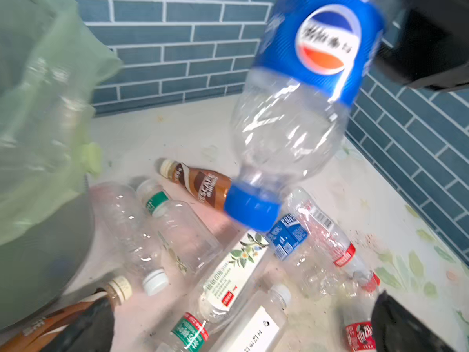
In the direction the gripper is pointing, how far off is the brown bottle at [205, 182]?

32.8 cm.

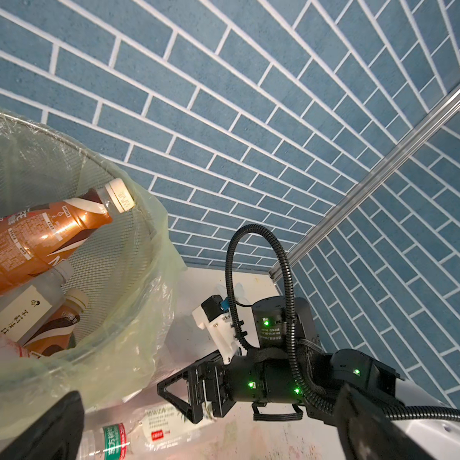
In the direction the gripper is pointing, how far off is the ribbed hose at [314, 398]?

12.2 cm.

